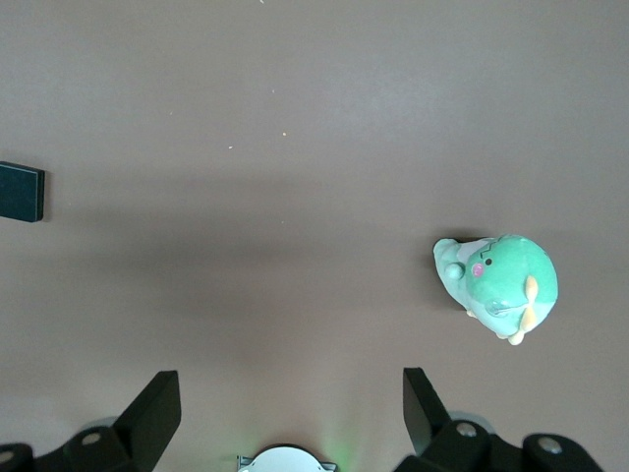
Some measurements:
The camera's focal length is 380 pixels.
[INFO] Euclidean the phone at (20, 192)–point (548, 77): 80.0 centimeters
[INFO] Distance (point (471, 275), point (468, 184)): 16.9 centimeters
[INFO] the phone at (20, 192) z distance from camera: 57.5 centimeters
